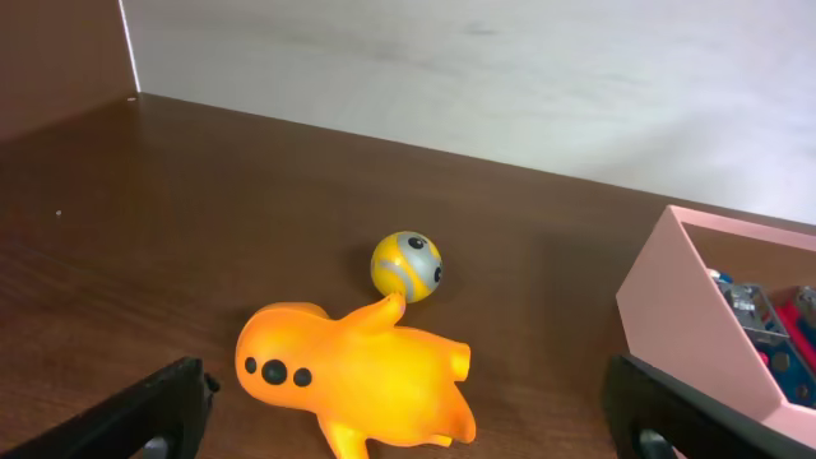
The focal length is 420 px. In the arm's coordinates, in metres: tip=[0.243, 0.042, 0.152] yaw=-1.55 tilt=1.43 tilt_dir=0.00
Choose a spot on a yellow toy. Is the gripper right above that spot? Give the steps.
Yellow toy: pixel (366, 371)
Spot straight below the gripper: below the image
Error right in the image ~ -0.008 m
Error up in the image ~ 0.081 m
Image right, in the arm's axes = (cos(yaw), sin(yaw)) = (cos(-1.55), sin(-1.55)) = (0.021, -1.000)
Image up, in the arm's axes = (-sin(yaw), cos(yaw)) = (1.000, 0.021)
Move = error right * image right + error up * image up = -0.008 * (0.021, -1.000) + 0.081 * (1.000, 0.021) = (0.081, 0.010) m
New position = tip + move = (0.243, 0.042) + (0.081, 0.010) = (0.324, 0.052) m
Length of the move = sqrt(0.081**2 + 0.010**2) = 0.082 m
Lined up (within 0.02 m)? 0.082 >= 0.02, so no
